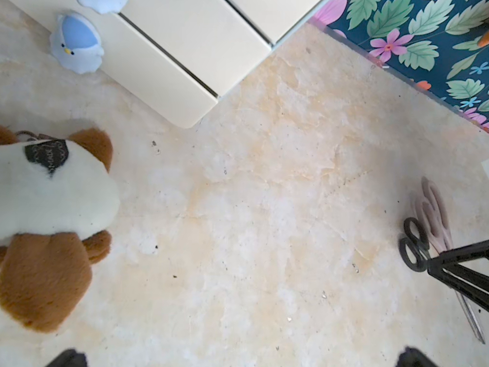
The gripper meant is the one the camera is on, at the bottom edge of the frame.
end effector centering move for the brown-and-white dog plush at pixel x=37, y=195: 0.102 m to the left, then 0.011 m up
the brown-and-white dog plush distance to camera: 0.158 m
